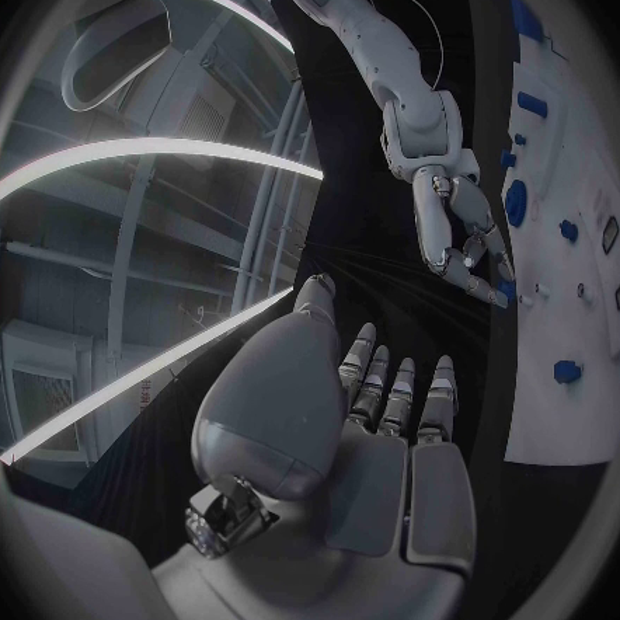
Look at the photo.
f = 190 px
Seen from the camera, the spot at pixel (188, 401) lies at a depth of 29 inches.
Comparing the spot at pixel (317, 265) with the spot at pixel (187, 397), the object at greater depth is the spot at pixel (317, 265).
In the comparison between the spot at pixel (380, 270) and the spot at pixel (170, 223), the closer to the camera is the spot at pixel (380, 270).
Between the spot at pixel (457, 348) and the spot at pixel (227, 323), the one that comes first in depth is the spot at pixel (457, 348).
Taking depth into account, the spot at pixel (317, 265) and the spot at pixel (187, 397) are 45 inches apart.
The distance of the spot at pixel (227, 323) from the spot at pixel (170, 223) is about 46 inches.
